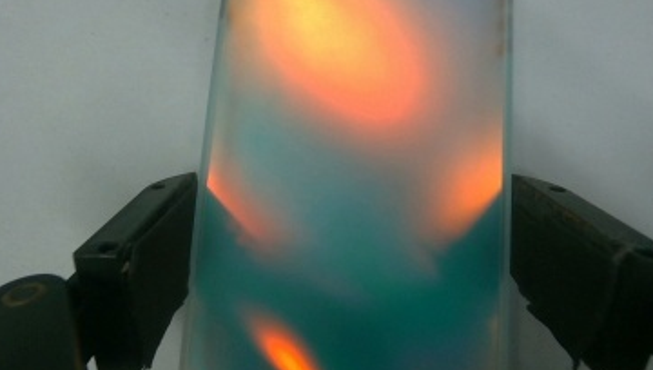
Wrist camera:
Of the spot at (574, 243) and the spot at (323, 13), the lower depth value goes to the spot at (574, 243).
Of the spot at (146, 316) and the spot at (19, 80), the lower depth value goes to the spot at (146, 316).
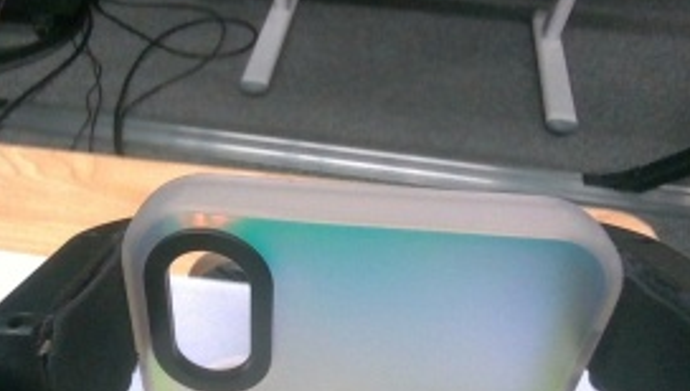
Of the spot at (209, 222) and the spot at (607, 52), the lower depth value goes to the spot at (209, 222).
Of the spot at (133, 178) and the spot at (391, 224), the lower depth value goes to the spot at (391, 224).
